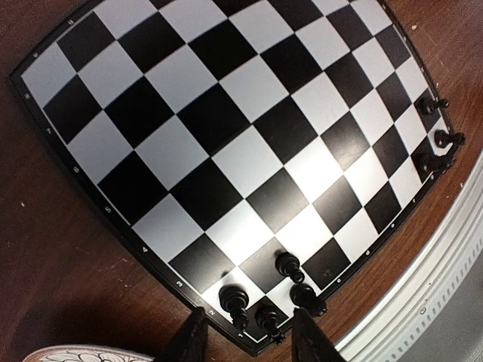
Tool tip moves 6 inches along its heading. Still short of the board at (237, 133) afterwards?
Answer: No
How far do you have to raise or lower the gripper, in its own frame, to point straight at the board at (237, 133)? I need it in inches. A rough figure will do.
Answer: up 2
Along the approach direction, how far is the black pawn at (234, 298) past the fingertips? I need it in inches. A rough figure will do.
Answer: 2
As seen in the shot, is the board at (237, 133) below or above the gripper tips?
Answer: Above
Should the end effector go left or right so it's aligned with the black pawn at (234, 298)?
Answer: left
